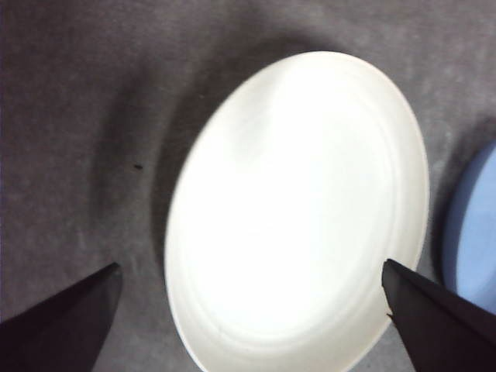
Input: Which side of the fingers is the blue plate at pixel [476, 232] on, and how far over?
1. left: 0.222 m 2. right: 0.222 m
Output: 2
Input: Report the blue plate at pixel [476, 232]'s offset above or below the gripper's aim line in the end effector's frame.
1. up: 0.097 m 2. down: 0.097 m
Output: 2
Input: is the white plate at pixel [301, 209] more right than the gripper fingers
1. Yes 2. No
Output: 1
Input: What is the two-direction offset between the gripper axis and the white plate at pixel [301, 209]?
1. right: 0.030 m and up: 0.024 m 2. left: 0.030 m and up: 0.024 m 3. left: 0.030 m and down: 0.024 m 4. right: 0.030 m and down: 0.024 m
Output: 4
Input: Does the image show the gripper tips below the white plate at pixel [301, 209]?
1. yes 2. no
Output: 1
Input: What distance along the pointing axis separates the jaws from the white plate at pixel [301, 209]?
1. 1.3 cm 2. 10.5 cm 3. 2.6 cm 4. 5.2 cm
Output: 2
